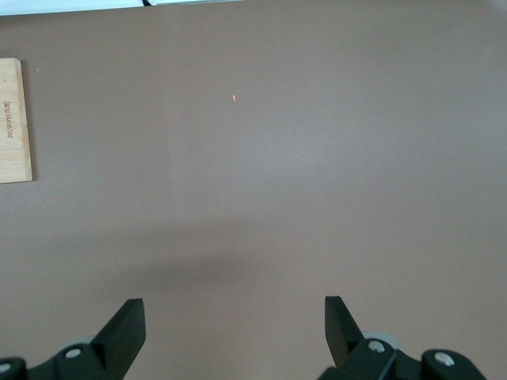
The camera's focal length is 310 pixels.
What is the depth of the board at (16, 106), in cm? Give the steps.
True size ≈ 23.9 cm
Edges: (16, 58), (16, 181)
Size in pixels = 181 - 58 = 123 px
Distance = focal length · true size / size in pixels = 310 · 23.9 / 123 = 60.2 cm
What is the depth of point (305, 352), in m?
0.62
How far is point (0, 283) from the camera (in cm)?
61.1
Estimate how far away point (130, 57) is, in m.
0.60
